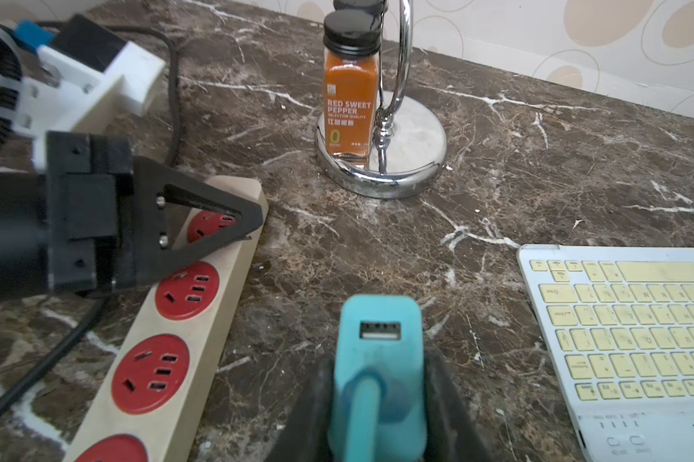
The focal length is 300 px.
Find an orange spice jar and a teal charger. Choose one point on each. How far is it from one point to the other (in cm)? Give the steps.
Orange spice jar: at (351, 29), depth ≈ 20.7 cm
Teal charger: at (377, 422), depth ≈ 7.4 cm
Offset across the image ≈ 16.6 cm
Depth offset = 20.7 − 7.4 = 13.3 cm
Total distance = √(offset across the image² + depth offset²) = √(16.6² + 13.3²) = 21.3 cm
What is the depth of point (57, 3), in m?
0.45
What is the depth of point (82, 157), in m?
0.13
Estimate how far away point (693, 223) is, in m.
0.31
